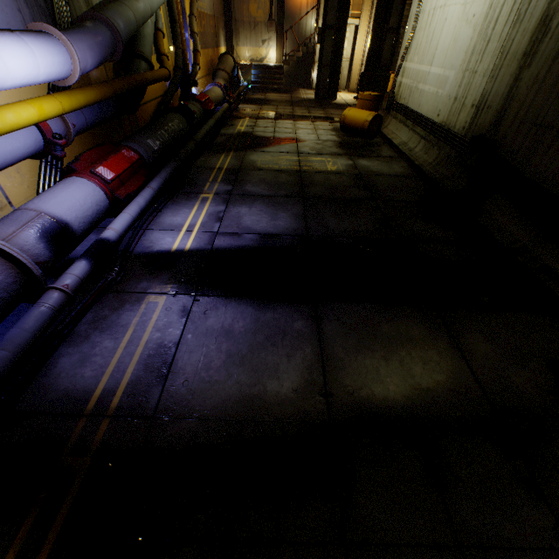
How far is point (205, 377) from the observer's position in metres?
2.66

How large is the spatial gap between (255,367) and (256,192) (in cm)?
415

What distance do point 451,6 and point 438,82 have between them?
1678 mm

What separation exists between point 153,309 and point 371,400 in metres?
2.55

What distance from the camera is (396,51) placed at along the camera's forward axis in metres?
18.9

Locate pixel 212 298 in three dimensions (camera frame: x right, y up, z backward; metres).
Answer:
(-0.83, -0.23, -3.47)

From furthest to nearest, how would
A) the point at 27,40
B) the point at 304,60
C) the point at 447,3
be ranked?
1. the point at 304,60
2. the point at 447,3
3. the point at 27,40

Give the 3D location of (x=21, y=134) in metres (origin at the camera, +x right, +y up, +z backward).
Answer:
(-3.24, 1.81, -3.50)

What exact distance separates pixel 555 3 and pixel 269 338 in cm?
670

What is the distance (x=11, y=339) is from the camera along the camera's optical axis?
8.32 ft

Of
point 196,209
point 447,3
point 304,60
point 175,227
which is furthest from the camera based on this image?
point 304,60

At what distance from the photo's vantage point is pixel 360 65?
17.6m

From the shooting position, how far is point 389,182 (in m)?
6.65

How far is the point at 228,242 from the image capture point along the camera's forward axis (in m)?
4.43

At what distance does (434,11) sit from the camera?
7.84 metres

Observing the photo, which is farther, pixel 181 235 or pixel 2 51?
pixel 181 235

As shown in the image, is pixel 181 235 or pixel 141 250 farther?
pixel 181 235

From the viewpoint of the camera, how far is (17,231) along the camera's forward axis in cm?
310

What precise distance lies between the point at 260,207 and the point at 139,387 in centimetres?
381

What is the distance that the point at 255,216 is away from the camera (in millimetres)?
5113

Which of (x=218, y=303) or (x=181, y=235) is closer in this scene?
(x=218, y=303)

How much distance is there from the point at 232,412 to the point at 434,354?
215 centimetres

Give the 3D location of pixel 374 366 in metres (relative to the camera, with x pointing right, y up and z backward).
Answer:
(0.96, -0.88, -2.82)
